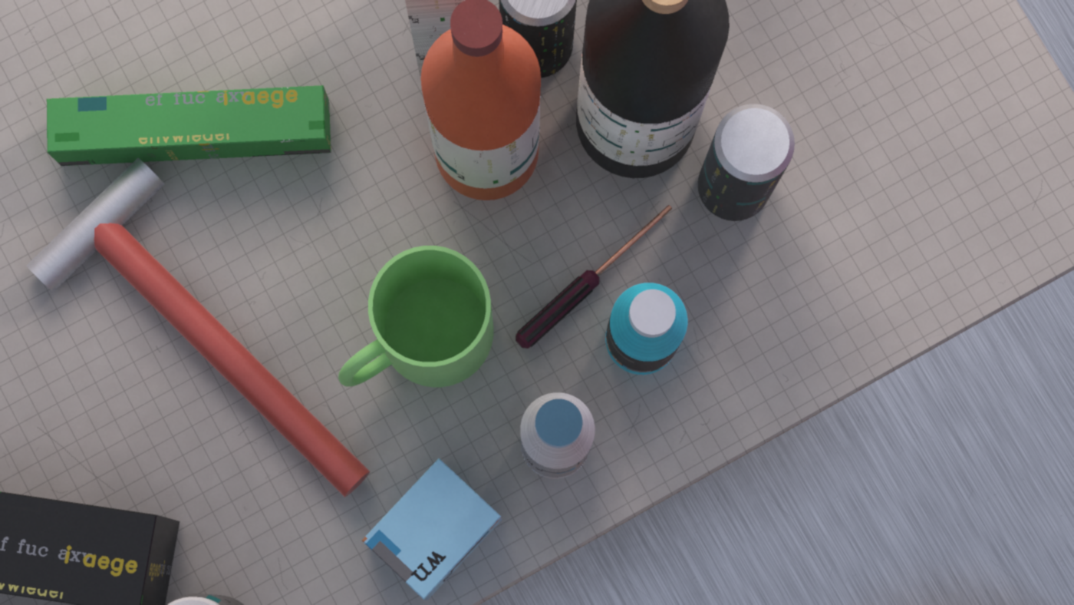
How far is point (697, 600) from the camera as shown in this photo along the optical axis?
2051mm

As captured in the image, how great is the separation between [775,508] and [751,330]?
2.373 ft

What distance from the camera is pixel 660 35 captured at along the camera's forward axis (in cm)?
113.1

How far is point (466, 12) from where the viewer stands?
1.105 meters

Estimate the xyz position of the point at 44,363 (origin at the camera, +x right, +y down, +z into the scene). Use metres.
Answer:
(-0.352, 0.044, 1.373)

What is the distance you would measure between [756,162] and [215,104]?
388 mm

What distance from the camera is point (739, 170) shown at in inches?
49.68

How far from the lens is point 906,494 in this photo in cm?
207.1

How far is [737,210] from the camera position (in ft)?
4.441

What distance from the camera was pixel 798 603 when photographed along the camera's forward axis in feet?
6.729

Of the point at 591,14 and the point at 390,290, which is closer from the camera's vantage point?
the point at 591,14

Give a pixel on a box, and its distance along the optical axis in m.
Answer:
[189, 125], 1.358 m

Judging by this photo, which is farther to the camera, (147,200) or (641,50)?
(147,200)

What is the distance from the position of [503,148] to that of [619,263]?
0.174 meters

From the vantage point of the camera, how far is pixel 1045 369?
82.43 inches

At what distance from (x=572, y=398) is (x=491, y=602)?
0.836 meters

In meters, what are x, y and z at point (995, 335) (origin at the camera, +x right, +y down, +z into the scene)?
(0.500, 0.036, 2.099)

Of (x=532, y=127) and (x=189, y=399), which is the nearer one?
(x=532, y=127)
